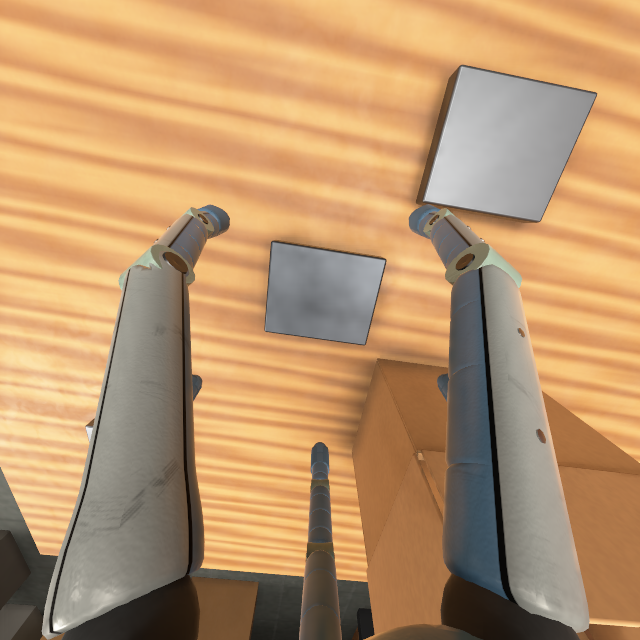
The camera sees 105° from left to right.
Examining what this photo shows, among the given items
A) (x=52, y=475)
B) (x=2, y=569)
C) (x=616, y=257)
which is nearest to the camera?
(x=616, y=257)

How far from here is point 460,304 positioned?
60mm

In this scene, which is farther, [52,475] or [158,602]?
[52,475]

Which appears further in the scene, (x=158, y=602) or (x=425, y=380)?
(x=425, y=380)

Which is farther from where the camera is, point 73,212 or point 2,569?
point 2,569

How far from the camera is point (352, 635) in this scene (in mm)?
2381

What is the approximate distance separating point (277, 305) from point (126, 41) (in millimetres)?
275

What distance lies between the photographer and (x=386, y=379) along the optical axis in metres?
0.290

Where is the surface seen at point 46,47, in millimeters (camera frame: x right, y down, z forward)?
(-250, -249, 220)

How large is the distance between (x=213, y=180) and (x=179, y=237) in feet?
0.740

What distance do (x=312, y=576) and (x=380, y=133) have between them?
336 mm

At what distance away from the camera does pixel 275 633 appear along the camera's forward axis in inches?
93.18

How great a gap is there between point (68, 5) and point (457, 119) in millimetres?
357

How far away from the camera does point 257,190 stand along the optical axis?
262mm

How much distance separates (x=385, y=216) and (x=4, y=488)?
111.93 inches

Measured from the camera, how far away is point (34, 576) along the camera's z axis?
2000mm

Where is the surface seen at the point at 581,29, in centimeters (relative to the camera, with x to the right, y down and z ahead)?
(23.4, -26.0, 21.6)

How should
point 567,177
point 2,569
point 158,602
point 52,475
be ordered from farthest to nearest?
1. point 2,569
2. point 52,475
3. point 567,177
4. point 158,602

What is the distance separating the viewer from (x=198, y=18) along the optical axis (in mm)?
213

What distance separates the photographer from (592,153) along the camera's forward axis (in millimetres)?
250

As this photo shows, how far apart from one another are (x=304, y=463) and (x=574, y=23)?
1.969ft

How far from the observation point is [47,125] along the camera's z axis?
0.242m

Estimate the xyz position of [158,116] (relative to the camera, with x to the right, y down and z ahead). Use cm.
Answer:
(-16.0, -20.1, 23.9)
